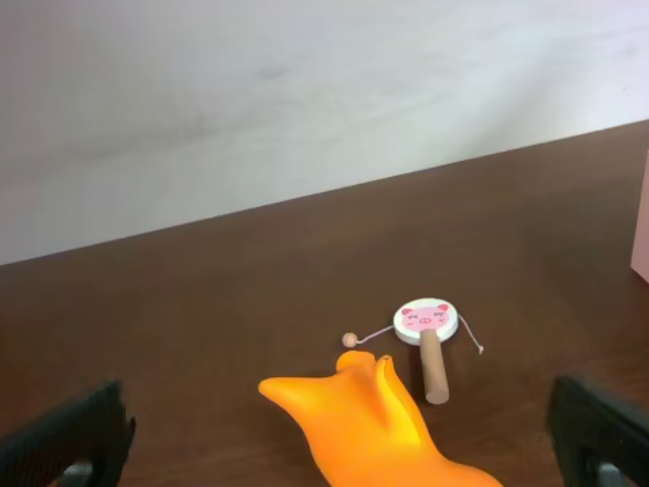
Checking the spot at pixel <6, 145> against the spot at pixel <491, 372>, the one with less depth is the spot at pixel <491, 372>.
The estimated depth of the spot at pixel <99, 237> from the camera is sixty-seven centimetres.
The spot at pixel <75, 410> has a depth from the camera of eight centimetres.
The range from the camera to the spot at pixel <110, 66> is fifty-six centimetres.
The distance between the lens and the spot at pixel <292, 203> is sixty-two centimetres.
